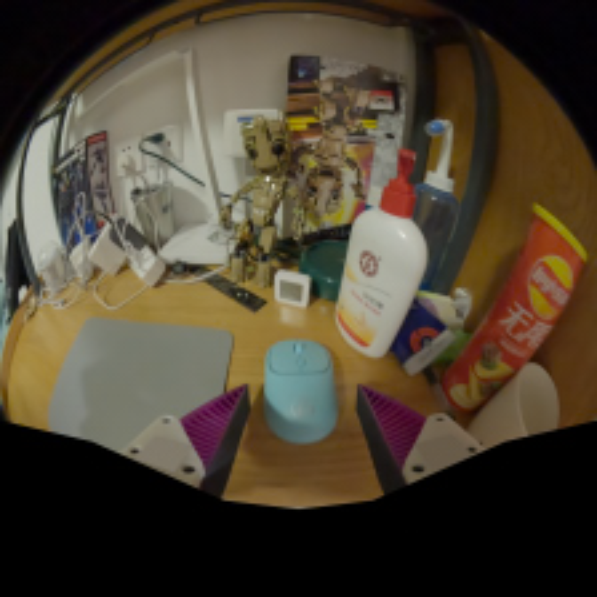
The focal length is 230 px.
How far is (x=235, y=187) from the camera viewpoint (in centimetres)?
40.1

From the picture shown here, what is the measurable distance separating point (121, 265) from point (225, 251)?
0.706 ft

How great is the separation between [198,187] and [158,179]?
0.095 meters

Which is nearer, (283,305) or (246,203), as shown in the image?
(283,305)

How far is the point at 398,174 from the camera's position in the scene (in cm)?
14.3

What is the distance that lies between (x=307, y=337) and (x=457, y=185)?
0.316 metres

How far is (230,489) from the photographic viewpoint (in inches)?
5.17

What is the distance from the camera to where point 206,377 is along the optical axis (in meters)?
0.212

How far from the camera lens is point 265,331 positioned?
0.266 meters

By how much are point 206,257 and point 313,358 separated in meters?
0.241

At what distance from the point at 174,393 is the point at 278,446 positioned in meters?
0.113

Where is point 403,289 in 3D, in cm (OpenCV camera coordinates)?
(8.4, -0.7, 17.4)

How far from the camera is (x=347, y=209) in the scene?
0.374 metres

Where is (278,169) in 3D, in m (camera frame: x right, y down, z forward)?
(-0.028, -0.177, 0.287)

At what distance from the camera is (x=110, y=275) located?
337 millimetres

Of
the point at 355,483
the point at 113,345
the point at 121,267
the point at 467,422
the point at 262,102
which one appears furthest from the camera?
the point at 121,267

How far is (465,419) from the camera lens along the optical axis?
0.566 feet

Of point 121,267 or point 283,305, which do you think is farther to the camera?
point 121,267

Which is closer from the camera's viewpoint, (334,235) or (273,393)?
(273,393)

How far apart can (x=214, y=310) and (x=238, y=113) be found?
0.311 meters

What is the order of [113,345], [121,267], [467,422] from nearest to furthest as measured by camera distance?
[467,422] < [113,345] < [121,267]

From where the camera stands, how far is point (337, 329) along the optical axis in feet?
0.904

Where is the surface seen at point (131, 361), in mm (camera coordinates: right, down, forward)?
(-194, 74, 211)
